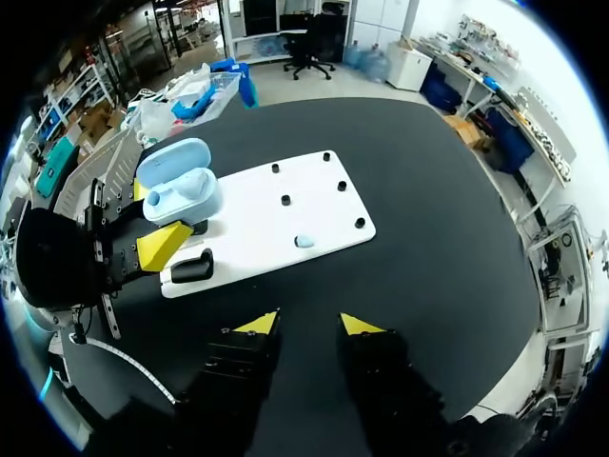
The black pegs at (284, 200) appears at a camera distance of 25.9 centimetres.
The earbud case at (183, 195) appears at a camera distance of 9.2 centimetres.
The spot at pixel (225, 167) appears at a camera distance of 29.9 centimetres.
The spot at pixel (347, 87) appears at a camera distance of 177.5 centimetres.
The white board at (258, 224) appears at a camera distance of 25.0 centimetres.
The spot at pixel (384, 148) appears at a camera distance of 32.6 centimetres.
